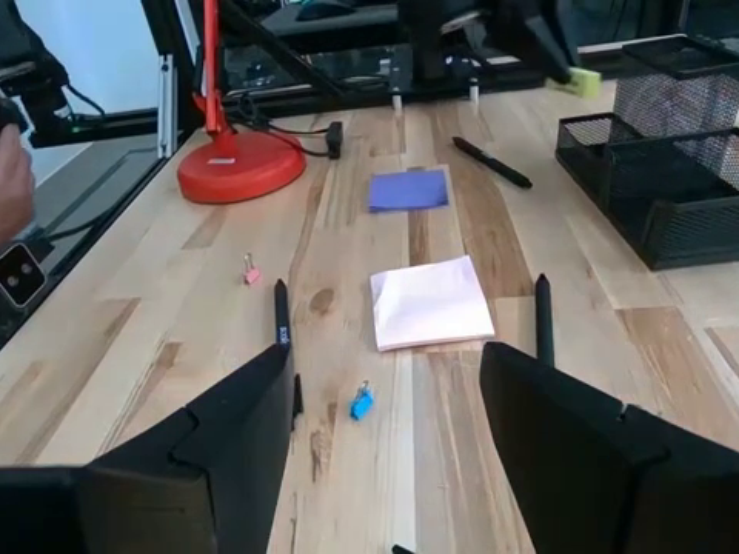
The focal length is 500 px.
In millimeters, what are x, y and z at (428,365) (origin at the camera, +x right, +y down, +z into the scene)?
(37, 56, 315)

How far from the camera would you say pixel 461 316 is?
34.5cm

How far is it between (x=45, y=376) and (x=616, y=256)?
428 mm

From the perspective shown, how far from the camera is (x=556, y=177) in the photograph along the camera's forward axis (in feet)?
1.609

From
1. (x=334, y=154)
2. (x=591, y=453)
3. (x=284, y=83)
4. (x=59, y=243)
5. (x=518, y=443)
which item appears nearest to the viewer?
(x=591, y=453)

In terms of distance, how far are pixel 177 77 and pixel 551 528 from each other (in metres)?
0.751

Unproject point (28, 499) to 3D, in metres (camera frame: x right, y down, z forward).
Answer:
(-0.023, 0.015, 0.032)

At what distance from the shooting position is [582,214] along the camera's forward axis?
43.3 centimetres

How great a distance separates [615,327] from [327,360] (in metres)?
0.186

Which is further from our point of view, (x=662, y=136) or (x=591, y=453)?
(x=662, y=136)

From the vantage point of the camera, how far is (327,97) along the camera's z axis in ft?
2.385

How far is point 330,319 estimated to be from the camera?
36.1 cm

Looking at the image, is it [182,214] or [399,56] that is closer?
[182,214]

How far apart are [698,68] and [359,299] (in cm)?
33.3

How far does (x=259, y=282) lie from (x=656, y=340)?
28.7cm

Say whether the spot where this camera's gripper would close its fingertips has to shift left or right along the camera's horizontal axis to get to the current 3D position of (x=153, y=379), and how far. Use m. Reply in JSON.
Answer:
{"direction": "left", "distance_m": 0.154}

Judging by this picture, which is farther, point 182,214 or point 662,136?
point 182,214

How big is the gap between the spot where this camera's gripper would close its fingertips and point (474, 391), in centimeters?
19.9

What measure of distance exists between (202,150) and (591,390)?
0.588m

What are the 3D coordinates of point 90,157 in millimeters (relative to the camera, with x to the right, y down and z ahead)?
(-411, -176, 712)

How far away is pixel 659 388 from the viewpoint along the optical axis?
0.924ft

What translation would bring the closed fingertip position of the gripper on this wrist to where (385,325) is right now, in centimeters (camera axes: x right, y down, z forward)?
(0.4, 1.5, 23.7)

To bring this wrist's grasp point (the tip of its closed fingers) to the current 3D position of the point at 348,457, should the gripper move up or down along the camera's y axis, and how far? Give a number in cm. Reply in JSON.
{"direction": "down", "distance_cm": 7.9}

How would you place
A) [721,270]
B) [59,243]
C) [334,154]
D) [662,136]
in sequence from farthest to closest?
[334,154]
[59,243]
[662,136]
[721,270]

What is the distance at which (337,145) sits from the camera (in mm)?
591

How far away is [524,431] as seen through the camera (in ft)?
0.285

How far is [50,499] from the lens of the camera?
32 mm
